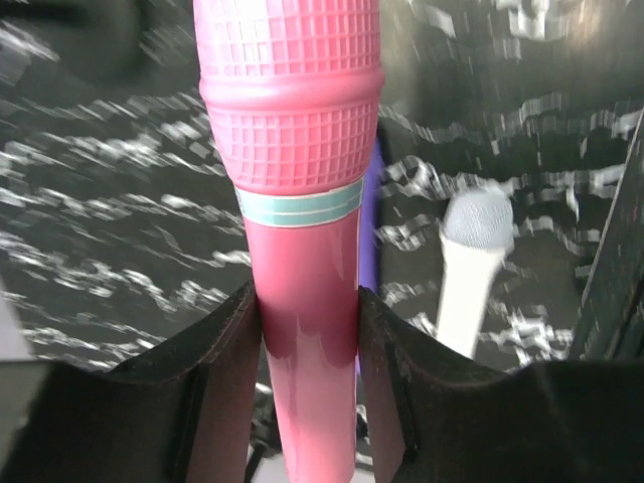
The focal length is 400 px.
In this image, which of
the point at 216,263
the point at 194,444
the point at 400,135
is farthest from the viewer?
the point at 216,263

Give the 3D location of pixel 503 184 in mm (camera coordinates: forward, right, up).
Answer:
(289, 139, 44)

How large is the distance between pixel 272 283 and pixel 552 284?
0.929 ft

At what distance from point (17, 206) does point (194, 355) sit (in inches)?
20.42

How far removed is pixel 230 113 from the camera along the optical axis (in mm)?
86

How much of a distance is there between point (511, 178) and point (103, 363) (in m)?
0.575

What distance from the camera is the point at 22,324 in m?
0.589

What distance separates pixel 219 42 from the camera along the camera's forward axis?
0.267ft

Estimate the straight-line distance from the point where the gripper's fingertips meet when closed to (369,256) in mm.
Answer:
186

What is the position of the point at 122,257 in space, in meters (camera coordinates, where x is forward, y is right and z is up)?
(0.452, -0.222, -0.014)

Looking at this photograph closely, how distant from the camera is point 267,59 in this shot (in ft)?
0.257

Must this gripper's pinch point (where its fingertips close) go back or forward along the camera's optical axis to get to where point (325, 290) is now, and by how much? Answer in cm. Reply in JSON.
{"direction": "back", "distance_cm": 3.8}

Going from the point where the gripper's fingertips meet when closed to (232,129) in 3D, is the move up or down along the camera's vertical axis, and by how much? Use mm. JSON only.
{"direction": "up", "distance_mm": 44}

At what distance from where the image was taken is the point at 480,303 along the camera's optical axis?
297 mm

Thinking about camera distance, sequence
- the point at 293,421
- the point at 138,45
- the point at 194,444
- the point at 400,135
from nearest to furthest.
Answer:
the point at 194,444 → the point at 293,421 → the point at 400,135 → the point at 138,45

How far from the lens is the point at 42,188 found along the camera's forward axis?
1.454 feet

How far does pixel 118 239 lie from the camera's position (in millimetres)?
441

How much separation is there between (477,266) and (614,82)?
0.141 metres

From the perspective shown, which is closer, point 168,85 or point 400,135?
point 400,135

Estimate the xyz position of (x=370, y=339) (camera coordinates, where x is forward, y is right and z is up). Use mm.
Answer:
(107, 15, -26)

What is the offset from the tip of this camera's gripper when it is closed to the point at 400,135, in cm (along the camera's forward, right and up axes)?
(14.6, 6.7, 10.0)

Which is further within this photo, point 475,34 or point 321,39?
point 475,34

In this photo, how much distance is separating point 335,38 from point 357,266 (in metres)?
0.064

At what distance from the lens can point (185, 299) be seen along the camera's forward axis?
17.70 inches

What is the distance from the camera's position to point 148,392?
1.85 inches

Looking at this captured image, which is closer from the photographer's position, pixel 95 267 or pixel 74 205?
pixel 74 205

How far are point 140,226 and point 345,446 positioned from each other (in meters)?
0.348
